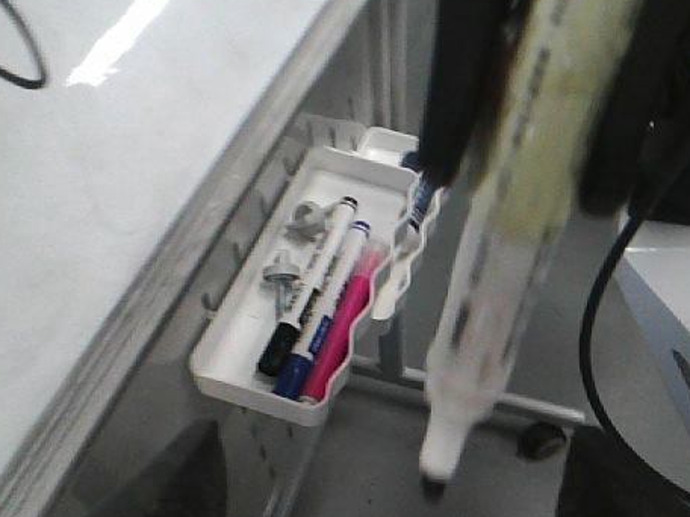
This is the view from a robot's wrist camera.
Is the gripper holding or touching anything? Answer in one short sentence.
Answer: The gripper is holding a pale, tube-shaped object with a narrow white tip.
The marker at [518, 235] vs the white tray at [236, 368]: is the first one nearer the camera?
Answer: yes
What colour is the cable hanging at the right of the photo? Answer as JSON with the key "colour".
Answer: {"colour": "black"}
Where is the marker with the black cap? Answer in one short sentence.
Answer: It is in the white tray, next to the marker with the blue cap.
